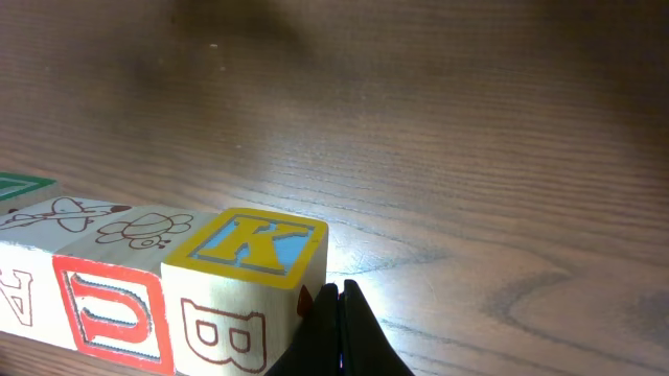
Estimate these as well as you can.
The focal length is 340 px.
1. Compute the x-y correction (tool frame, no approach) needed to point the gripper at the block located at (245, 290). Round it.
Left by 2 cm, up by 2 cm.
